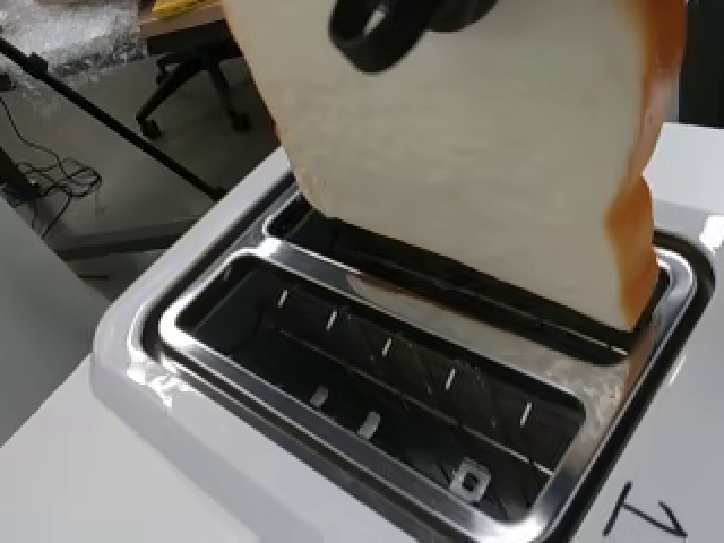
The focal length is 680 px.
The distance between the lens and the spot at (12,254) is 53.4 inches.
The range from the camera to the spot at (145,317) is 9.6 inches.
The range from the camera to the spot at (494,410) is 8.0 inches.
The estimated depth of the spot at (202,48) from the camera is 98.5 inches.
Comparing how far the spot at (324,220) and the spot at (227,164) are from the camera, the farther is the spot at (227,164).
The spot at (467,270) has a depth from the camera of 9.8 inches.
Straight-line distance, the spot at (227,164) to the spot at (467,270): 82.8 inches.
